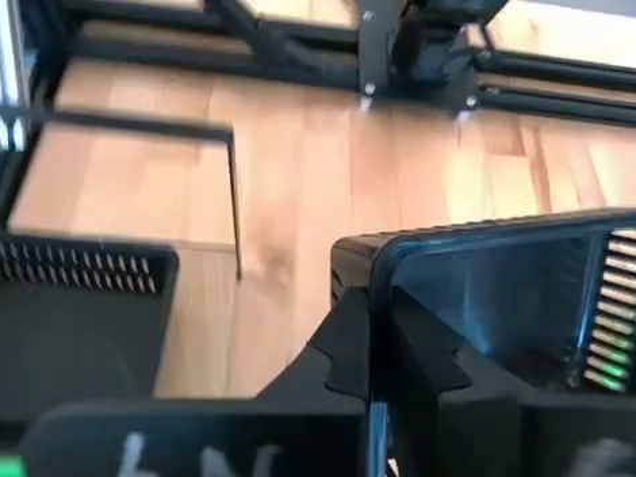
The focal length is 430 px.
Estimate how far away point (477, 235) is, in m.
0.107
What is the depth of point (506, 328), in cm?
17.4
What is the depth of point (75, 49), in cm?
41.4
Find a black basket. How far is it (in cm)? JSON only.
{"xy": [31, 313], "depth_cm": 27.4}
